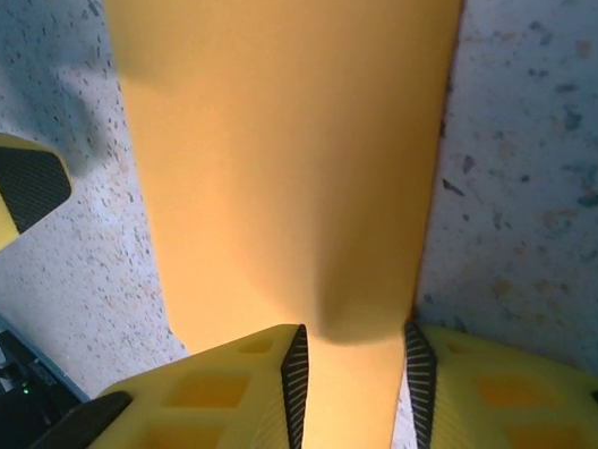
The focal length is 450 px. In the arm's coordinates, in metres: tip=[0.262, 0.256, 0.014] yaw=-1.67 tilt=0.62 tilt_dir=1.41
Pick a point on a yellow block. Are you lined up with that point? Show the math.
Yellow block: at (283, 35)
Going straight down, the gripper lands at: (374, 328)
Gap right in the image ~ -0.021 m
Gap up in the image ~ 0.060 m
Image right, in the arm's axes = (cos(yaw), sin(yaw)) = (cos(-1.67), sin(-1.67)) = (-0.099, -0.995)
Image up, in the arm's axes = (-sin(yaw), cos(yaw)) = (0.995, -0.099)
Move = gap right * image right + gap up * image up = -0.021 * (-0.099, -0.995) + 0.060 * (0.995, -0.099) = (0.062, 0.015) m
New position = tip + move = (0.262, 0.256) + (0.062, 0.015) = (0.324, 0.271) m
Length of the move = sqrt(0.062**2 + 0.015**2) = 0.064 m
Lined up (within 0.02 m)? 0.064 >= 0.02, so no
